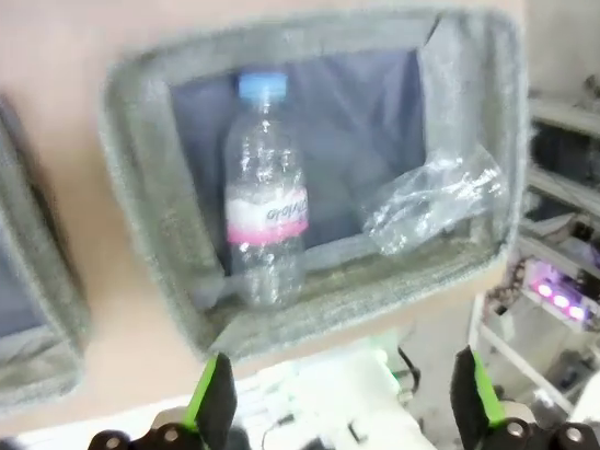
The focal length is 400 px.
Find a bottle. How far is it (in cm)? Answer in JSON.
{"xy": [266, 193], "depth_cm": 25.8}
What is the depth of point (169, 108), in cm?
24.4
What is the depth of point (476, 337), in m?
2.124
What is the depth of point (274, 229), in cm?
26.9
